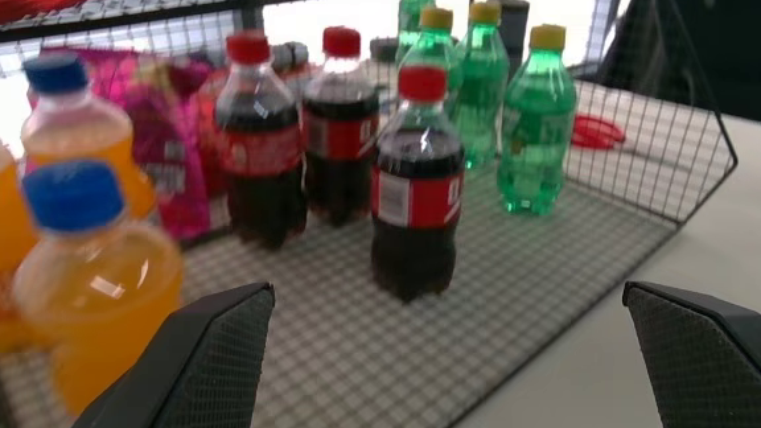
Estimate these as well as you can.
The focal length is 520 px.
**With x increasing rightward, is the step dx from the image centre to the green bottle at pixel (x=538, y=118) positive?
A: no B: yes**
B: yes

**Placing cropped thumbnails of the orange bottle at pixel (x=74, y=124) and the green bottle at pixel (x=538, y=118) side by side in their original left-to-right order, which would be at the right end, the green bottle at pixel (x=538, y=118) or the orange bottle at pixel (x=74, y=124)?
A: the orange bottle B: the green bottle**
B: the green bottle

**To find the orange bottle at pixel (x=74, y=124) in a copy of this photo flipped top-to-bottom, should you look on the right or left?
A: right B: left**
B: left

